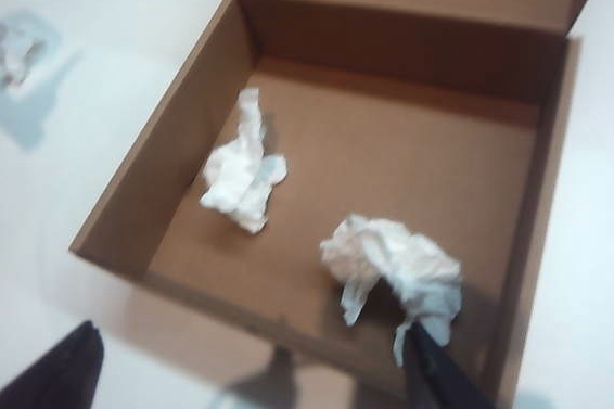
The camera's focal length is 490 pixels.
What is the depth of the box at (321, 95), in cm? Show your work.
Physical size ≈ 20.3 cm
Opposite edges: (186, 62), (559, 153)
Apparent size = √((559 - 186)² + (153 - 62)²) = 384 px
Depth = focal length · physical size / apparent size = 490 · 20.3 / 384 = 25.9 cm
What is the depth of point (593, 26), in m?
0.31
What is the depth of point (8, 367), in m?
0.29
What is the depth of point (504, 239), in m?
0.26
